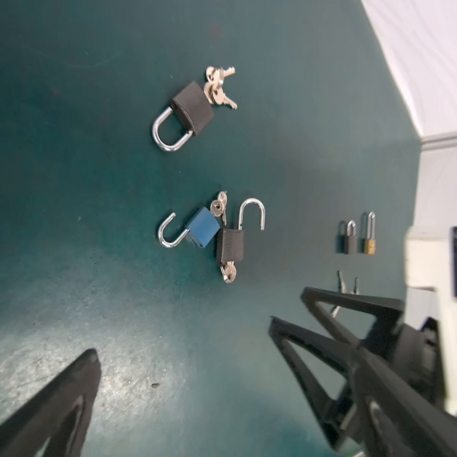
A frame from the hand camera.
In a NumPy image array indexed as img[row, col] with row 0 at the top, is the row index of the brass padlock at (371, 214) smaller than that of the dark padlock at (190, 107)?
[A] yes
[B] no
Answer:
[B] no
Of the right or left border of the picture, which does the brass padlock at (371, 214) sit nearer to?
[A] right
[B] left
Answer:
[A] right
